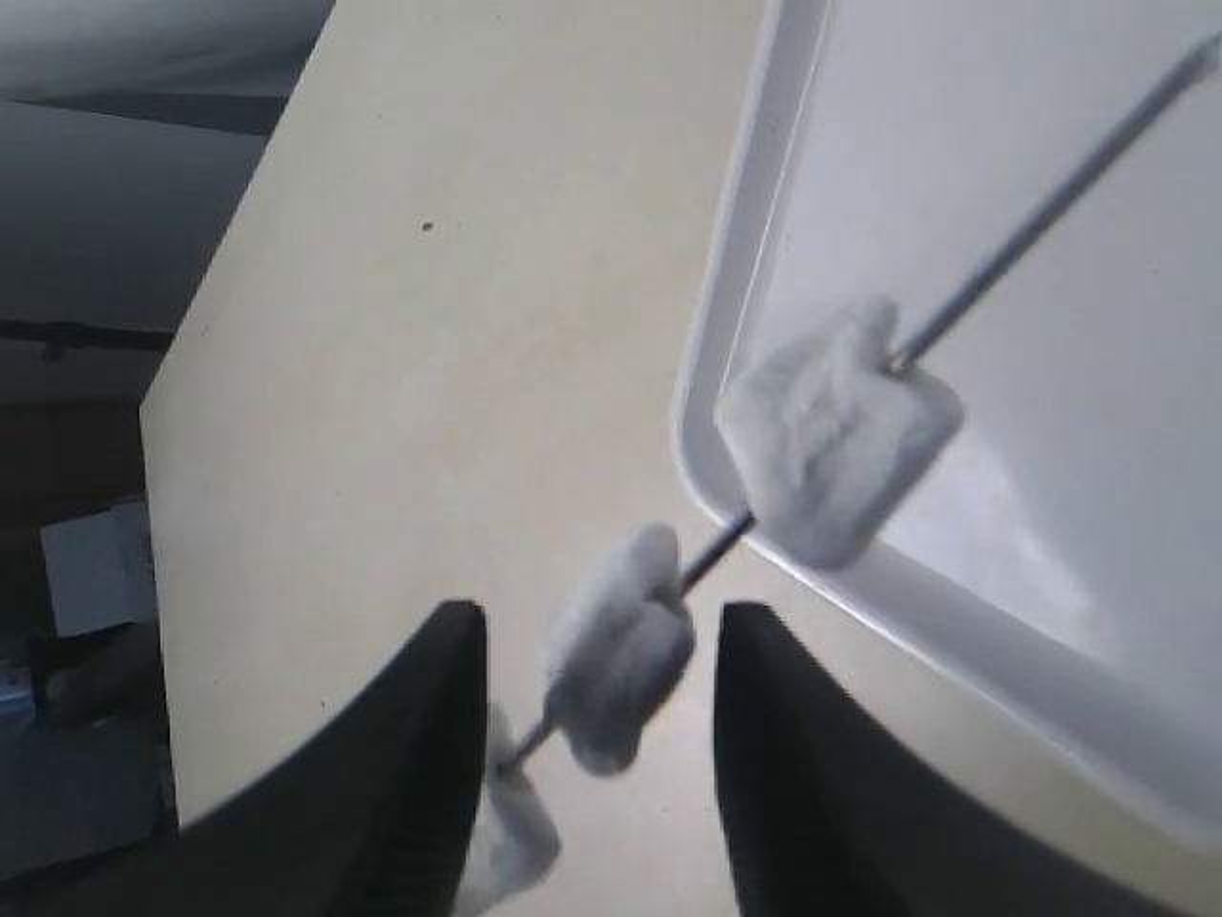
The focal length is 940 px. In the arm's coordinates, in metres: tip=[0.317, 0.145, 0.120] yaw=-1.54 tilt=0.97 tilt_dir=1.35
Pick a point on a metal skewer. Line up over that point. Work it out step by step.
Metal skewer: pixel (1198, 65)
Going straight down, the gripper lands at: (1123, 525)
Offset right in the picture ≈ 0.004 m
Offset up in the picture ≈ 0.093 m
Picture right, in the arm's axes = (cos(yaw), sin(yaw)) = (cos(-1.54), sin(-1.54)) = (0.031, -1.000)
Picture up, in the arm's axes = (-sin(yaw), cos(yaw)) = (1.000, 0.031)
Move = offset right × picture right + offset up × picture up = 0.004 × (0.031, -1.000) + 0.093 × (1.000, 0.031) = (0.093, -0.001) m
Goal = tip + move = (0.317, 0.145) + (0.093, -0.001) = (0.410, 0.144) m
Distance to move = √(0.093² + (-0.001)²) = 0.093 m
Lined up already (within 0.02 m)? 0.093 ≥ 0.02, so no
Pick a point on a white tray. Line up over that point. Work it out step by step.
White tray: pixel (1051, 564)
Going straight down, the gripper lands at: (1123, 525)
Offset right in the picture ≈ -0.013 m
Offset up in the picture ≈ -0.012 m
Picture right, in the arm's axes = (cos(yaw), sin(yaw)) = (cos(-1.54), sin(-1.54)) = (0.031, -1.000)
Picture up, in the arm's axes = (-sin(yaw), cos(yaw)) = (1.000, 0.031)
Move = offset right × picture right + offset up × picture up = -0.013 × (0.031, -1.000) + (-0.012) × (1.000, 0.031) = (-0.012, 0.013) m
Goal = tip + move = (0.317, 0.145) + (-0.012, 0.013) = (0.305, 0.158) m
Distance to move = √((-0.012)² + 0.013²) = 0.018 m
Lined up already (within 0.02 m)? 0.018 < 0.02, so yes
